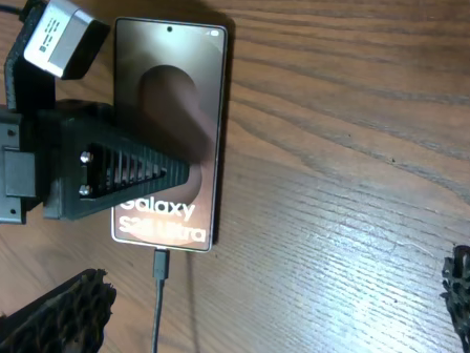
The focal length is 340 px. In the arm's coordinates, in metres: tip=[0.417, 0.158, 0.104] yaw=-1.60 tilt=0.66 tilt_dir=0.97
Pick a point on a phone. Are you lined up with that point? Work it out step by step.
Phone: pixel (170, 53)
Spot straight below the gripper: (375, 211)
Gap right in the image ≈ -0.134 m
Gap up in the image ≈ 0.096 m
Image right, in the arm's axes = (cos(yaw), sin(yaw)) = (cos(-1.60), sin(-1.60)) = (-0.029, -1.000)
Image up, in the arm's axes = (-sin(yaw), cos(yaw)) = (1.000, -0.029)
Move = gap right · image right + gap up · image up = -0.134 · (-0.029, -1.000) + 0.096 · (1.000, -0.029) = (0.100, 0.131) m
Goal = tip + move = (0.417, 0.158) + (0.100, 0.131) = (0.517, 0.289) m
Length of the move = √(0.100² + 0.131²) = 0.165 m
Lined up (within 0.02 m)? 0.165 ≥ 0.02, so no
